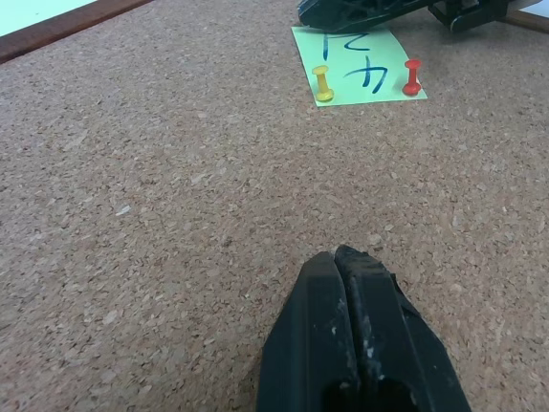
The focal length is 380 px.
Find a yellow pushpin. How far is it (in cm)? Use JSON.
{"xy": [326, 95], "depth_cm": 15.6}
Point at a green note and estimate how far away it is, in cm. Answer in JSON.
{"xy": [368, 72], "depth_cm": 17.4}
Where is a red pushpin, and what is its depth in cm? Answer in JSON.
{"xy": [411, 88], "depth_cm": 16.2}
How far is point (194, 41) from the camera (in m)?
0.185
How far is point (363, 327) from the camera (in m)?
0.065
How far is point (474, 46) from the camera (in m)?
0.198
